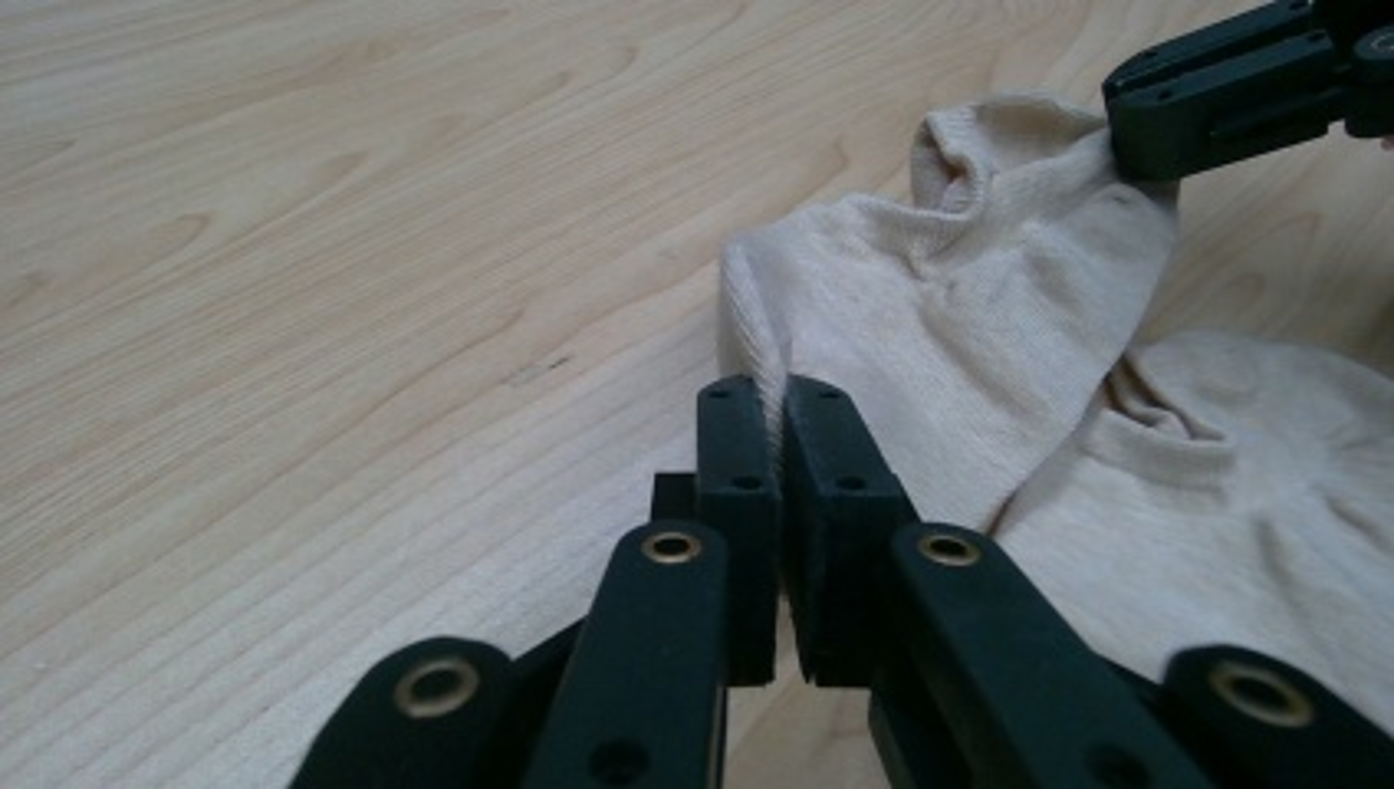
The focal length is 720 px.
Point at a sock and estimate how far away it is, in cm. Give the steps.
Position in the image: (955, 304)
Endpoints: (854, 197), (1082, 406)
Size in the image = √((1082 - 854)² + (406 - 197)²) = 309 px
True size ≈ 7.1 cm
Distance from the camera = focal length × true size / size in the image = 720 × 7.1 / 309 = 16.5 cm
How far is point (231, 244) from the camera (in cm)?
20.6
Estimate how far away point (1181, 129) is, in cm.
16.2
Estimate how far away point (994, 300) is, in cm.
16.7
